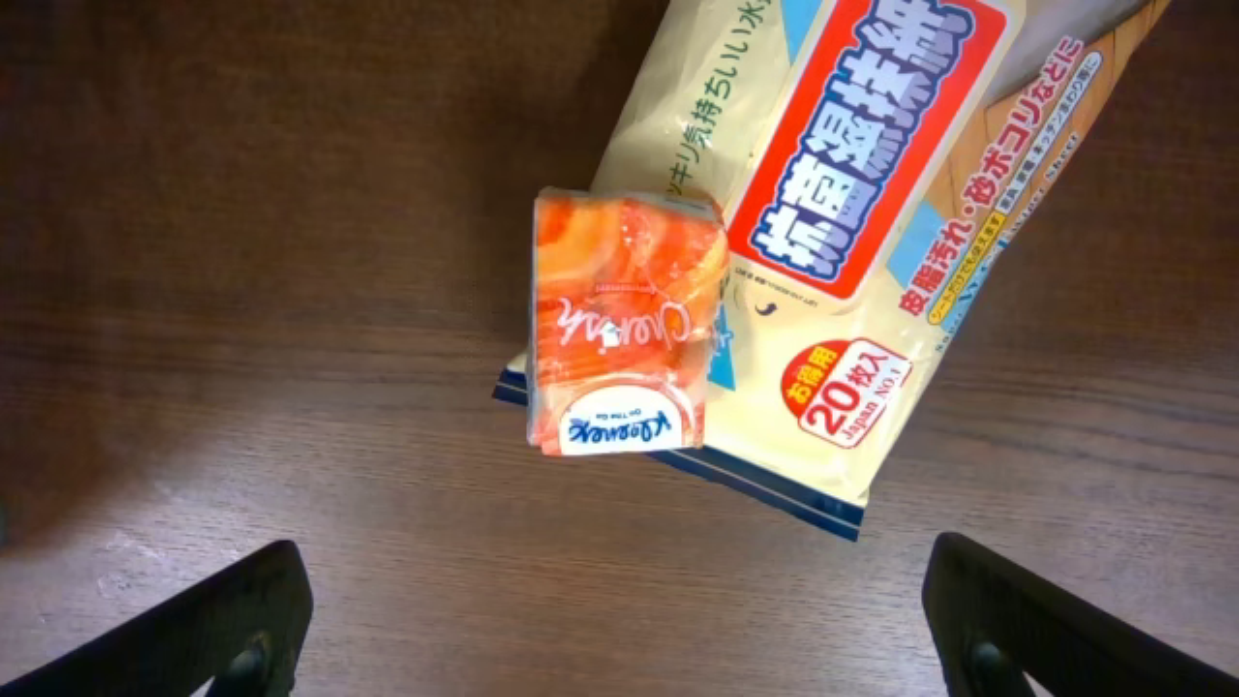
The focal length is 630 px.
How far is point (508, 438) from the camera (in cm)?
23.7
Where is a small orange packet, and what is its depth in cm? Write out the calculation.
Location: (630, 252)
Edges: (621, 449), (633, 196)
Apparent size = √((633 − 621)² + (449 − 196)²) = 253 px
Physical size ≈ 7.2 cm
Depth = focal length × physical size ÷ apparent size = 630 × 7.2 ÷ 253 = 17.9 cm
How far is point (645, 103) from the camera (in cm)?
18.3
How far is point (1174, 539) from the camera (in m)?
0.236
